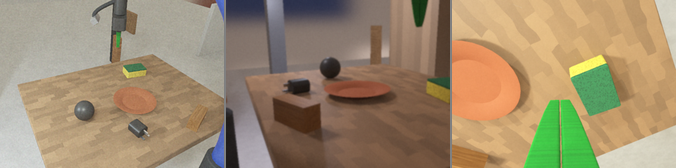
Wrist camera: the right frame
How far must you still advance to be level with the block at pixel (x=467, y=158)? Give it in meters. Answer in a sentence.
Looking down the gripper's axis, the fingertips are behind the block at pixel (x=467, y=158) by 0.135 meters.
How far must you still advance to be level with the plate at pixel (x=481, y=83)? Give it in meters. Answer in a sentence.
Looking down the gripper's axis, the fingertips are behind the plate at pixel (x=481, y=83) by 0.151 meters.
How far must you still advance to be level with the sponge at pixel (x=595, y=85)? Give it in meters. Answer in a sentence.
Looking down the gripper's axis, the fingertips are behind the sponge at pixel (x=595, y=85) by 0.121 meters.
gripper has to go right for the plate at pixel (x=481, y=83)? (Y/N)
N
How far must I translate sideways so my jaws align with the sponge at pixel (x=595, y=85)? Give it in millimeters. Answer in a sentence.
The lateral offset of the sponge at pixel (x=595, y=85) from the gripper fingertips is 57 millimeters right.
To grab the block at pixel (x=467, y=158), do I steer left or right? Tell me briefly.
The block at pixel (x=467, y=158) lies to the gripper's left.
